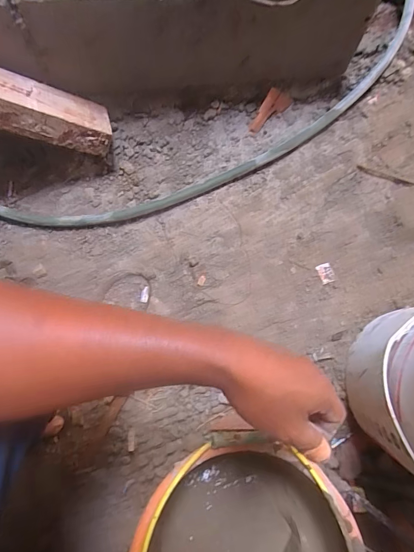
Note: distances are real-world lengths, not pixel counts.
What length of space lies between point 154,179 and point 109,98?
0.20 m

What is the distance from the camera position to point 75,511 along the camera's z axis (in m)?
0.63

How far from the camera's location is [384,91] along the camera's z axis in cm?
77.2

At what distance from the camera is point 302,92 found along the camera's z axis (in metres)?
0.76

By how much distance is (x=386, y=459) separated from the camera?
63.6 cm

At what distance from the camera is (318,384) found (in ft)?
0.92

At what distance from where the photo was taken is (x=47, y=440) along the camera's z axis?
25.60 inches

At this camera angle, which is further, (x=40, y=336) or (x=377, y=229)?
(x=377, y=229)

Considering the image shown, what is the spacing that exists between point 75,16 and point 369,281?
71.4 centimetres

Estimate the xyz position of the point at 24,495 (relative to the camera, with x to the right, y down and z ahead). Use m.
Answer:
(-0.314, 0.376, 0.623)

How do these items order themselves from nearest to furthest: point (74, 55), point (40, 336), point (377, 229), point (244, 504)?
point (40, 336), point (244, 504), point (74, 55), point (377, 229)

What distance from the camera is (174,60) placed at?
672 mm

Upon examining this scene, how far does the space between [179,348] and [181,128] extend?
64.1cm

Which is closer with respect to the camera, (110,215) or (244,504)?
(244,504)

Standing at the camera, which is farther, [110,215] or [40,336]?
[110,215]

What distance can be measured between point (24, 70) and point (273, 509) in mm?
884

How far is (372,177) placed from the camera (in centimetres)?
74.1

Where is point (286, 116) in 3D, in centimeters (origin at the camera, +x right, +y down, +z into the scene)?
(17.2, -34.6, 76.5)

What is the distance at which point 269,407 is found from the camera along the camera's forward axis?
0.823 feet

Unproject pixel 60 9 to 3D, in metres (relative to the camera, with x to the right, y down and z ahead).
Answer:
(-0.239, -0.434, 0.567)

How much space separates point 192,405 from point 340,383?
27.9 cm

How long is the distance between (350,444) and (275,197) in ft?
1.62

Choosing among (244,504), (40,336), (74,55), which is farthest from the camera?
(74,55)
